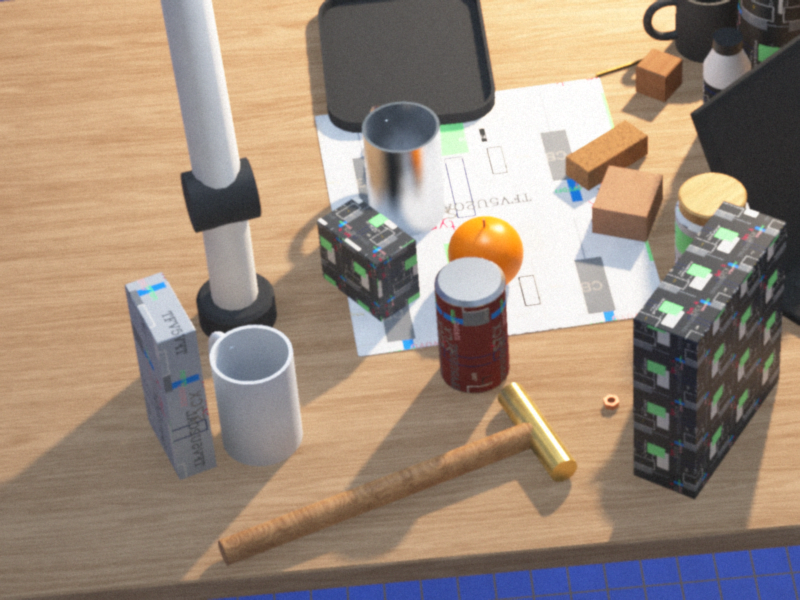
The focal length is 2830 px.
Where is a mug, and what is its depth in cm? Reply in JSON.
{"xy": [404, 165], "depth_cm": 275.8}
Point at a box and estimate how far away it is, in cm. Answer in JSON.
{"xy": [707, 348], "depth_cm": 243.9}
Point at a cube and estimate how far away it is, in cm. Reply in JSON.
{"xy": [658, 75], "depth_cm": 292.8}
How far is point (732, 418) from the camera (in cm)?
256.7
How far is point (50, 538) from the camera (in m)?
2.565
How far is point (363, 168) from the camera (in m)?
2.901
